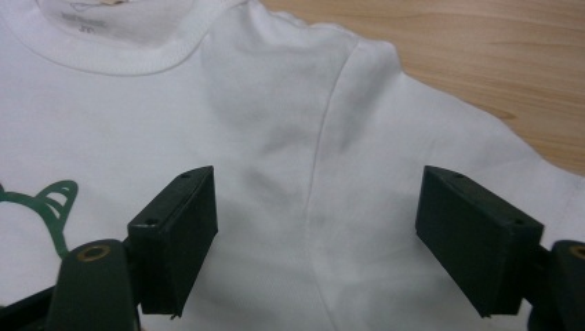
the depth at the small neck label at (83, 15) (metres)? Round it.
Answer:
0.15
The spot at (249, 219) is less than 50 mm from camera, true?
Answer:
no
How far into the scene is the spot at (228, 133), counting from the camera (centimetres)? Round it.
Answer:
13
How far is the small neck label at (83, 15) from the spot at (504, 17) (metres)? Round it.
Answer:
0.22
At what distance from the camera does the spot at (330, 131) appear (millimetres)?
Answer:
112
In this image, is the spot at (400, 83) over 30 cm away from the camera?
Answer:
no
